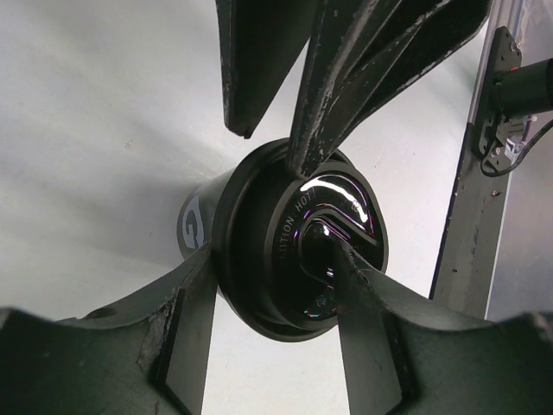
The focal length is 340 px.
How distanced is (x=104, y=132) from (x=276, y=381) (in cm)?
20.7

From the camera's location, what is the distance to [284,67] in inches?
5.24

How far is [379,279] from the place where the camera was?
0.328 ft

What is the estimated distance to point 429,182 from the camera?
0.372 m

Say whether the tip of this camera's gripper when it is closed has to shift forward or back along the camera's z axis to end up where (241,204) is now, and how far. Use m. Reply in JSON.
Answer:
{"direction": "back", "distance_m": 0.024}

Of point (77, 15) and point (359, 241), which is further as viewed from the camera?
point (77, 15)

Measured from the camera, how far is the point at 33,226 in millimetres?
169

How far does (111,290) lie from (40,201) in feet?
0.195

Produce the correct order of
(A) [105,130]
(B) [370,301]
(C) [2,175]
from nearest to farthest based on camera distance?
(B) [370,301] → (C) [2,175] → (A) [105,130]

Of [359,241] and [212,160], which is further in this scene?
[212,160]

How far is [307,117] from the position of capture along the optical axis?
0.100 meters

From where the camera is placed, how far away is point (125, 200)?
0.636 ft

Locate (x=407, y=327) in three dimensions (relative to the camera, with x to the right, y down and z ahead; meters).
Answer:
(0.024, 0.022, 0.064)

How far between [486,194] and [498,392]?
0.469m

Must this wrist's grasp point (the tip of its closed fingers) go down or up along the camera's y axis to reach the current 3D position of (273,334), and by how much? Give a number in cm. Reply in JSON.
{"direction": "down", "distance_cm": 3.3}

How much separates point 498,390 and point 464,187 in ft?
1.380

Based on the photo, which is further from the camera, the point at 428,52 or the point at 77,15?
the point at 77,15

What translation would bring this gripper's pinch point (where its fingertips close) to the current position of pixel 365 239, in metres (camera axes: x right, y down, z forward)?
(0.040, -0.004, 0.001)

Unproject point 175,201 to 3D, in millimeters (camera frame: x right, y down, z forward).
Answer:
(-65, -6, 210)

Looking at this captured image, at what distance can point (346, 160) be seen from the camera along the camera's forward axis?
0.500 feet

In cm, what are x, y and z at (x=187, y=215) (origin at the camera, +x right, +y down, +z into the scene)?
(-5.1, 0.3, 18.8)

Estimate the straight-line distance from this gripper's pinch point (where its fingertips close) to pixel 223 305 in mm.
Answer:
99

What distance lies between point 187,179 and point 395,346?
17.3cm

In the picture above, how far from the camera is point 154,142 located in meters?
0.204

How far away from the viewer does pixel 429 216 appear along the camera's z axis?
371 mm

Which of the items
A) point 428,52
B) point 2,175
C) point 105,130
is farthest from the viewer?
point 105,130

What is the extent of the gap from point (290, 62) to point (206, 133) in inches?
4.05
